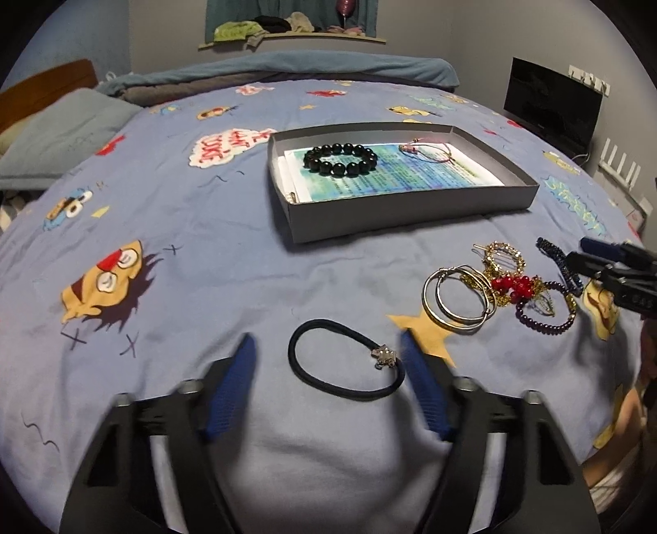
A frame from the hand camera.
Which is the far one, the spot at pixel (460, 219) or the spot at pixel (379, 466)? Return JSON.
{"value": "spot at pixel (460, 219)"}
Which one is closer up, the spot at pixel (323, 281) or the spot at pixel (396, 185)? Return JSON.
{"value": "spot at pixel (323, 281)"}
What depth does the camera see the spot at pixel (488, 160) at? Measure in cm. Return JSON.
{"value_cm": 28.3}
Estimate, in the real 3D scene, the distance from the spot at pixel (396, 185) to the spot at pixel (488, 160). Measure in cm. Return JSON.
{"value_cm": 17.4}
